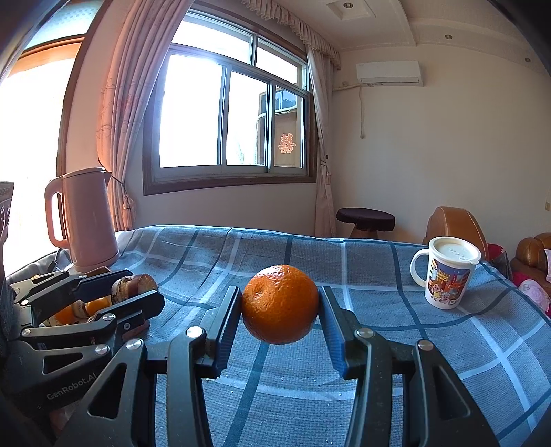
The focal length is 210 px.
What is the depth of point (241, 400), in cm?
14.5
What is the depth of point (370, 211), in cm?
202.8
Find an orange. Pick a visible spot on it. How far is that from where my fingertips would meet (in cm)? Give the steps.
Where the fingertips would meet: at (279, 295), depth ≈ 12.9 cm
Orange: at (280, 300), depth ≈ 10.2 cm
Ahead = object depth − fingertip depth = 10.2 − 12.9 = -2.7 cm
Right of the fingertips ≈ 0.0 cm
Down from the fingertips ≈ -0.5 cm
Distance = √(ahead² + right² + down²) = √((-2.7)² + 0.0² + (-0.5)²) = 2.7 cm
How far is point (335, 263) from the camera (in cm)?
37.1
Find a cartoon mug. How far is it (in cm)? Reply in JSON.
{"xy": [454, 258], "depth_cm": 23.0}
